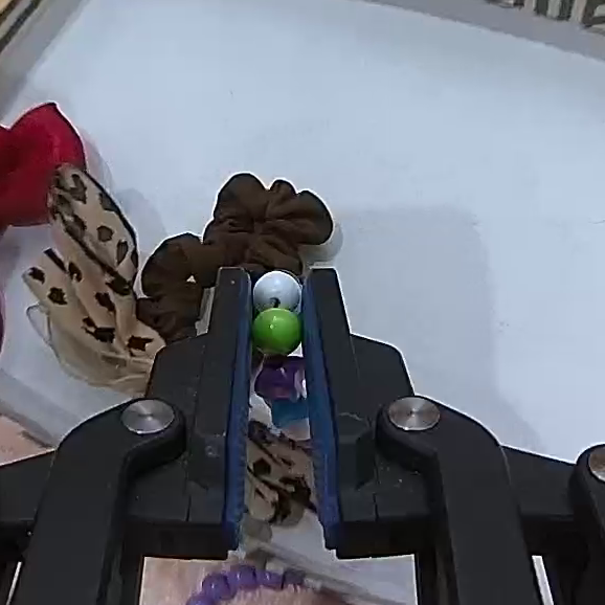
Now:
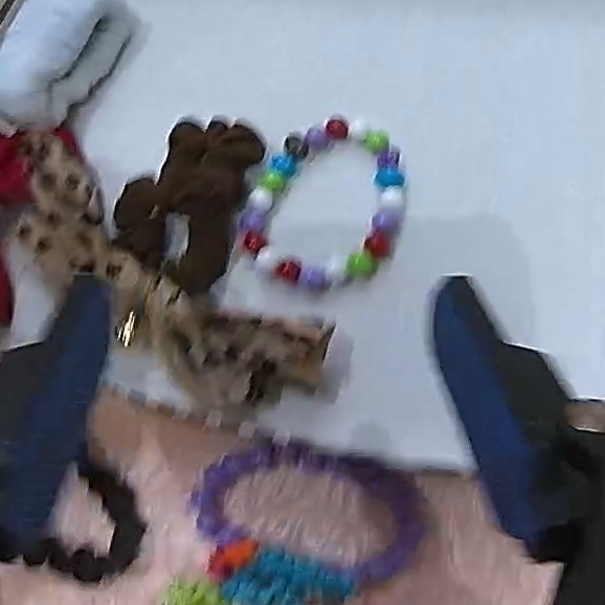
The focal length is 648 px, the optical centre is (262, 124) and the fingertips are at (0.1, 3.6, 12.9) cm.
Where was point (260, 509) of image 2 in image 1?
out of view
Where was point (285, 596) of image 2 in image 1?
out of view
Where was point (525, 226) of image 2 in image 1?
[604, 363]
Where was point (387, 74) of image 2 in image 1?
[482, 163]
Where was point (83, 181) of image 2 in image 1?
[117, 235]
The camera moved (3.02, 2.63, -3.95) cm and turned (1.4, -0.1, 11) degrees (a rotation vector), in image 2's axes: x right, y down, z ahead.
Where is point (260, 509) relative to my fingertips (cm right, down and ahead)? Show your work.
Match in image 1: out of view, so can't triangulate
Depth by eye ≈ 19.3 cm
Right of the camera ≈ -0.1 cm
Down from the camera ≈ 13.1 cm
From the fingertips = (right, down, depth) - fingertips = (-0.1, 13.1, 19.3) - (0.1, 3.6, 12.9) = (-0.2, 9.5, 6.4) cm
If I closed now, would that point be between the fingertips? no
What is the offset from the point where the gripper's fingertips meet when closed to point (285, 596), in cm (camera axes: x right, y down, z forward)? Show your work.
Match in image 1: out of view, so can't triangulate
Depth by eye ≈ 16.5 cm
Right of the camera ≈ 0.7 cm
Down from the camera ≈ 14.9 cm
From the fingertips = (right, down, depth) - fingertips = (0.7, 14.9, 16.5) - (0.1, 3.6, 12.9) = (0.6, 11.3, 3.6) cm
If I closed now, would that point be between the fingertips? no
